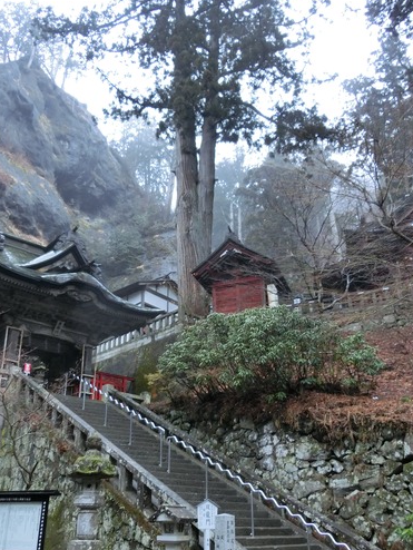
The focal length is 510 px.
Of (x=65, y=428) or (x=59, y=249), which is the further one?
(x=59, y=249)

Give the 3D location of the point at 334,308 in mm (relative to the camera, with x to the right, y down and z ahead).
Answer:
(4225, 1127, 17127)

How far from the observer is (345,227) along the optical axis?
19.7 m

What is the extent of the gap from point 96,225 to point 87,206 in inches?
88.5

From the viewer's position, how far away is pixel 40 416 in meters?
11.0

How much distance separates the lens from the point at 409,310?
47.0 ft

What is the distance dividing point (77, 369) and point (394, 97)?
14.7m

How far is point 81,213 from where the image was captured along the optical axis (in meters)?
42.2

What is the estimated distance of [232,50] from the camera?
1753 cm

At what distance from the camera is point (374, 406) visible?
921cm

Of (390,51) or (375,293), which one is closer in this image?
(375,293)

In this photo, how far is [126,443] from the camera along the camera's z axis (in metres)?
10.8

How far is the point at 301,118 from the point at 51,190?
88.2 ft

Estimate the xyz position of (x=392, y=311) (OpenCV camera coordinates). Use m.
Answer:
(5.72, 1.12, 16.02)

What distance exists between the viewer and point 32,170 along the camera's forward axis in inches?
1561

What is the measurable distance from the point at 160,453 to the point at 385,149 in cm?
846

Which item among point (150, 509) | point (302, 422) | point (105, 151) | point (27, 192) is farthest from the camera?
point (105, 151)

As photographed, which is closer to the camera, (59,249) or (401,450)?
(401,450)

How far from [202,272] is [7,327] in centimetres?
714

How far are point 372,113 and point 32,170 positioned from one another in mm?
30240

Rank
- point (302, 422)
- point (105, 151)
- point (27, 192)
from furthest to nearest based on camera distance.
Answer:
point (105, 151), point (27, 192), point (302, 422)

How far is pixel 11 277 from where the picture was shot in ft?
48.0

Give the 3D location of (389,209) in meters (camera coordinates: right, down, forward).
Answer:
(4.56, -1.62, 13.05)
